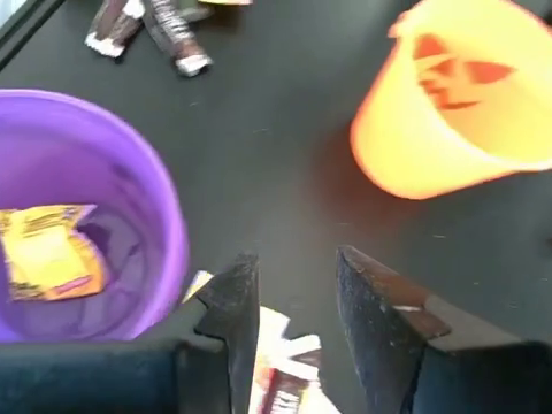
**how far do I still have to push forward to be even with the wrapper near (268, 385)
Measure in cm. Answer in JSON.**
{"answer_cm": 10.2}

